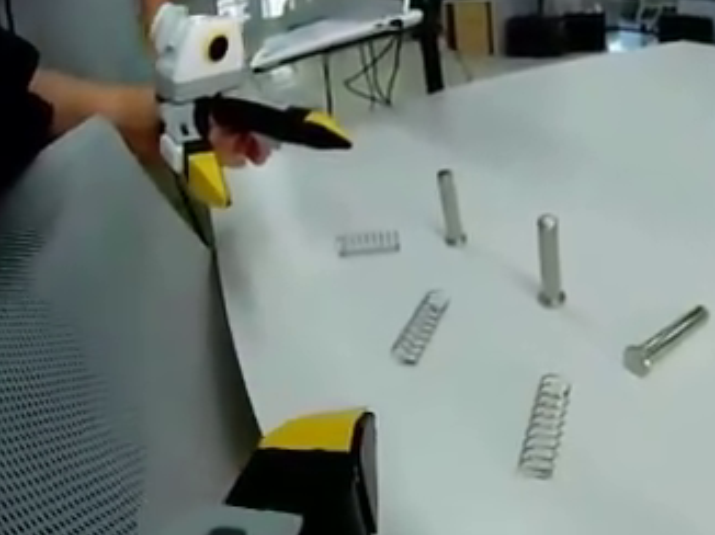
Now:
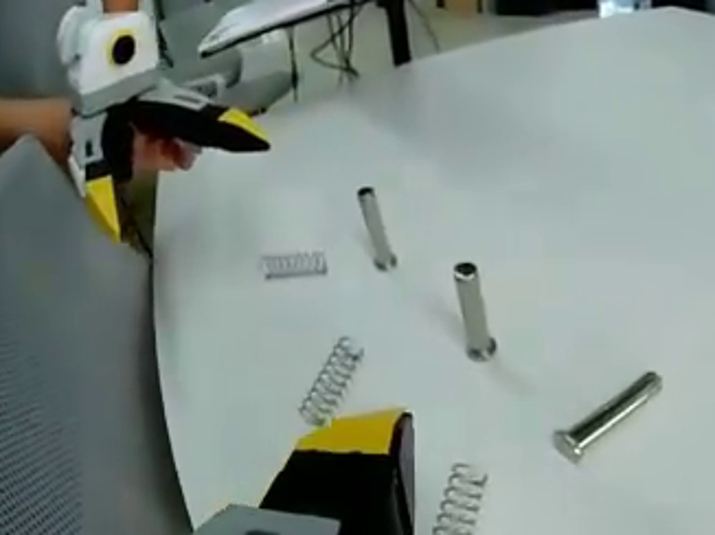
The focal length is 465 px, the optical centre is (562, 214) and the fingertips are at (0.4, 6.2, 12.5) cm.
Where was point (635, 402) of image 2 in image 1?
[687, 329]
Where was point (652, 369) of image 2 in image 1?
[701, 304]
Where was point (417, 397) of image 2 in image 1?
[499, 336]
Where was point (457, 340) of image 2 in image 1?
[530, 293]
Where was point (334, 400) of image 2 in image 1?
[422, 345]
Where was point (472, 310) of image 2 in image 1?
[549, 260]
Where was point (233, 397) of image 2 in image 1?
[319, 349]
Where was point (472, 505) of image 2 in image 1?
[560, 407]
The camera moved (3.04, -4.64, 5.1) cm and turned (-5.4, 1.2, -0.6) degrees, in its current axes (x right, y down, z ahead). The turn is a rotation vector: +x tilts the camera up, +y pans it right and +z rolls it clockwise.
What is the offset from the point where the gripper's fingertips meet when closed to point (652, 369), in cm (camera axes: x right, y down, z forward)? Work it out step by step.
Match in image 1: (701, 304)
Lens distortion: small
With the camera's turn undone = (701, 304) rotated by (5.4, -1.2, 0.6) degrees = (688, 260)
Disparity in y = 260 - 369 = -109 px
Pixels from centre = 260 - 214 = 46 px
Depth = (focal length * move down - pixels from centre * move ahead) / disparity = (465 * (-4.64) - 46 * 5.1) / (-109) = (-2157.6 - 234.6) / (-109) = -2392.2 / (-109) = 21.9 cm
Right of the camera ~ 4.5 cm
Down from the camera ~ 7.7 cm
Offset = (right, down, depth) - fingertips = (4.5, 7.7, 21.9) - (0.4, 6.2, 12.5) = (4.1, 1.5, 9.4) cm
Between the fingers? no
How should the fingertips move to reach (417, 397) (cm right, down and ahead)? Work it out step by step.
Match in image 1: (499, 336)
Lens distortion: too large to triangulate
Depth by eye ~ 20.9 cm
Right of the camera ~ -7.1 cm
Down from the camera ~ 9.1 cm
Offset = (right, down, depth) - fingertips = (-7.1, 9.1, 20.9) - (0.4, 6.2, 12.5) = (-7.5, 2.9, 8.4) cm
Between the fingers? no
